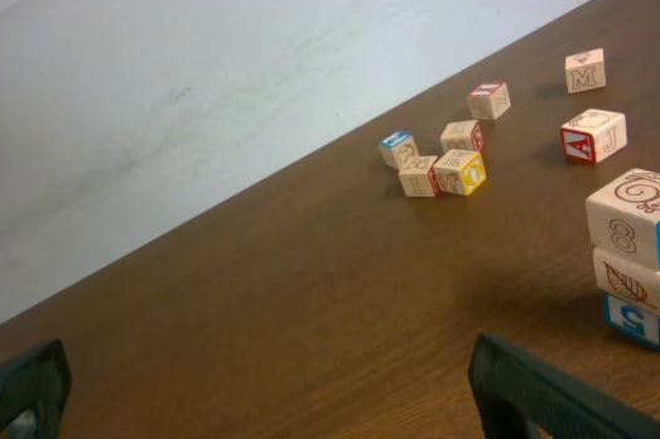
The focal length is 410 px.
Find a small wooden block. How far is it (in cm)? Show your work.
Pixel: (587, 62)
Edge pixels: (582, 53), (589, 89)
Size in pixels = √((589 - 582)² + (89 - 53)²) = 37 px
Actual size ≈ 3.8 cm
Depth = focal length · actual size / size in pixels = 410 · 3.8 / 37 = 42.1 cm
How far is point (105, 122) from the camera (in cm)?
56.7
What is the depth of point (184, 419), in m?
0.326
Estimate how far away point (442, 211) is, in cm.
37.8
